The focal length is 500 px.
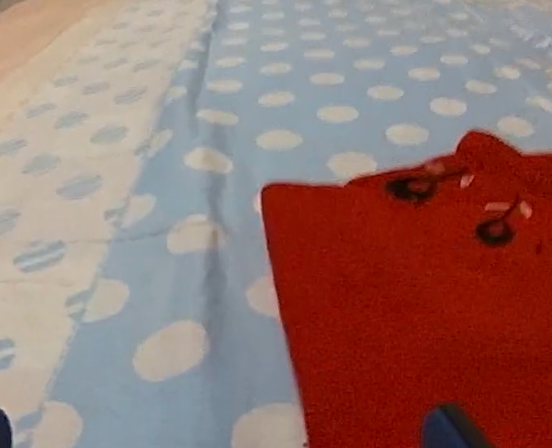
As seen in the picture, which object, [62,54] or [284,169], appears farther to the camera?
[62,54]

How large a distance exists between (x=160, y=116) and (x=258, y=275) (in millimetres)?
194

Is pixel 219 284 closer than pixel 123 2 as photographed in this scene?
Yes

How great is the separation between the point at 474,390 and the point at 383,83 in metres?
0.323

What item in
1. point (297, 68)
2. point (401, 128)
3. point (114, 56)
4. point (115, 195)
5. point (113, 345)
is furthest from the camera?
point (114, 56)

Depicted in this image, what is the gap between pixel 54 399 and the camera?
0.170 metres

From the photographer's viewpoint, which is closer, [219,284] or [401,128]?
[219,284]

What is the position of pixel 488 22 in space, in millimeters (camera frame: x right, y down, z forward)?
(297, -278, 601)

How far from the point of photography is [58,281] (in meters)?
0.228

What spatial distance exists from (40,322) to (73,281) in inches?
1.17

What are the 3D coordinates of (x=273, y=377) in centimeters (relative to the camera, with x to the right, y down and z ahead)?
(0.0, 5.7, 17.9)

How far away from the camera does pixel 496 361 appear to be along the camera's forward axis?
5.96 inches

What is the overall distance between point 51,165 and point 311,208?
201 millimetres

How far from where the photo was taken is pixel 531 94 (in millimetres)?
391

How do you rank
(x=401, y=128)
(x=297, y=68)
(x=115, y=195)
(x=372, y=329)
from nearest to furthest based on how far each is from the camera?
(x=372, y=329) < (x=115, y=195) < (x=401, y=128) < (x=297, y=68)

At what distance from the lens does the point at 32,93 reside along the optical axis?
45.9 centimetres

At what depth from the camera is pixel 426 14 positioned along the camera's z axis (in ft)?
2.069

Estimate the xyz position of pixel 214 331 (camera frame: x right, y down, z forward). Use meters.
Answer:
(-0.025, 0.044, 0.198)

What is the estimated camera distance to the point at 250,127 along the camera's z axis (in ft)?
1.154

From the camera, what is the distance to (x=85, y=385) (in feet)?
0.577

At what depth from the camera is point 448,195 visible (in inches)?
10.52

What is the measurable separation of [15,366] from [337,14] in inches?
23.63

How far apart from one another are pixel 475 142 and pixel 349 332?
0.186 m
